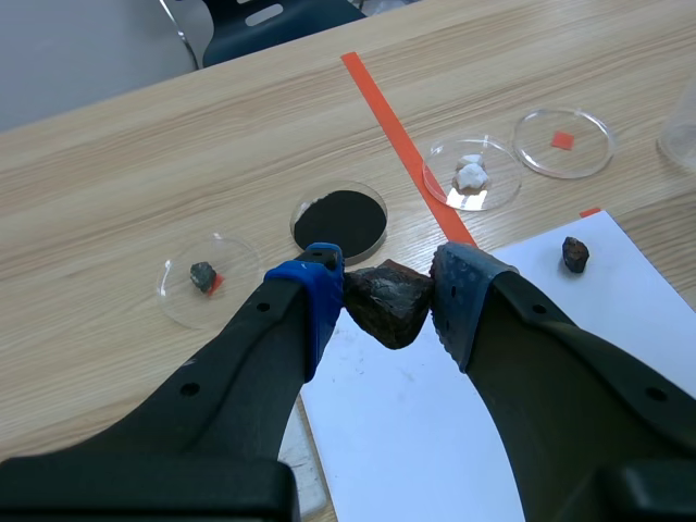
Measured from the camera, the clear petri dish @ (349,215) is 15.3 in away.
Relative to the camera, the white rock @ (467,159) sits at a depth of 15.7 in.
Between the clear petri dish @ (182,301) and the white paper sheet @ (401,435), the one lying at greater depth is the clear petri dish.
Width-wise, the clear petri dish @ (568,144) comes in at 3.8 in.
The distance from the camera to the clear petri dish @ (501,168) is 15.9 in.
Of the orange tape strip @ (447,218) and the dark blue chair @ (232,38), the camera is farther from the dark blue chair.
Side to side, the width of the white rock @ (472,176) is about 1.1 in.
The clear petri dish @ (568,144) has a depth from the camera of 16.2 in.
